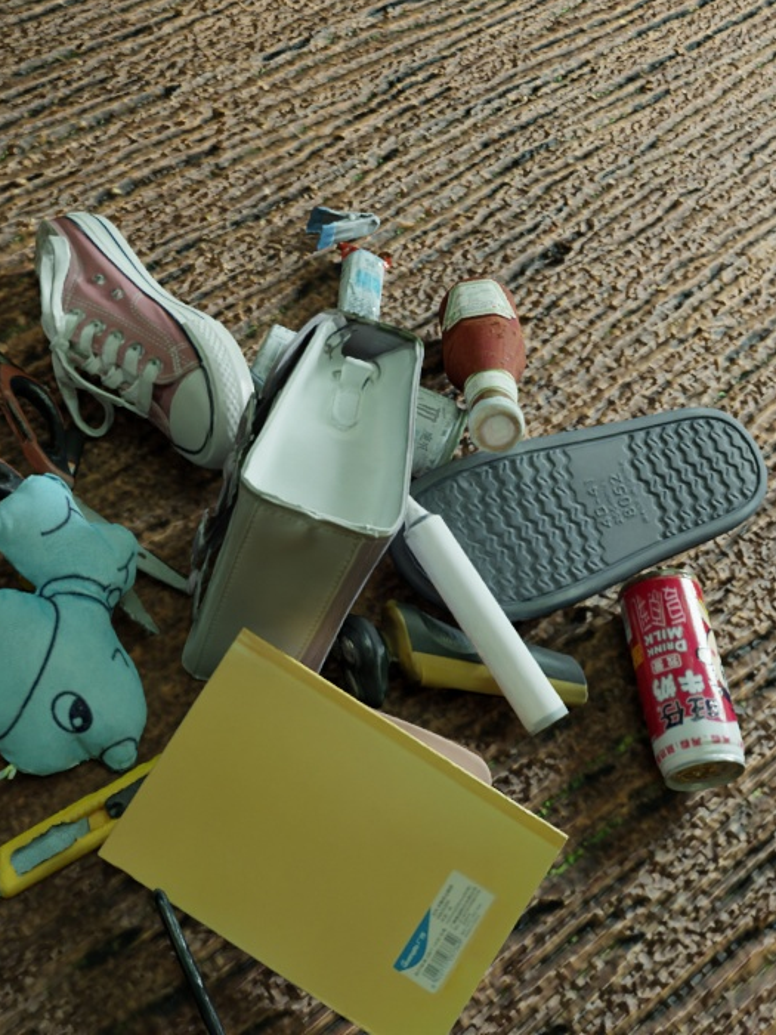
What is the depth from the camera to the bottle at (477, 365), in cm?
91.5
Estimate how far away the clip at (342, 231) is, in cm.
103.8
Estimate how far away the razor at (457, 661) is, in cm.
83.1
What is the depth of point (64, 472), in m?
0.835
